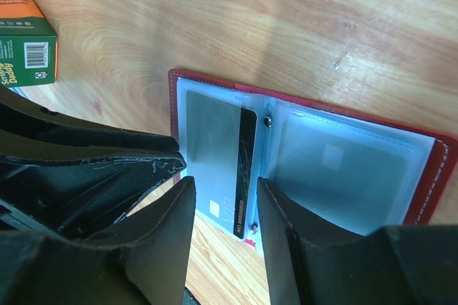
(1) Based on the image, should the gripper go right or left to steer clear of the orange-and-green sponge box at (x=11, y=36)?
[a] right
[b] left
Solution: [a]
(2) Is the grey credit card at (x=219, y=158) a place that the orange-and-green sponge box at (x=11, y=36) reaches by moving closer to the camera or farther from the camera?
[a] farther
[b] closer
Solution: [b]
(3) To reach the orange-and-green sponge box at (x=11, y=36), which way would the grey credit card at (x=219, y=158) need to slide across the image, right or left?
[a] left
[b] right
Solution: [a]
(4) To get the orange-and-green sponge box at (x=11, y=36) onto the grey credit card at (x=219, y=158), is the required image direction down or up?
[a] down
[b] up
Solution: [a]
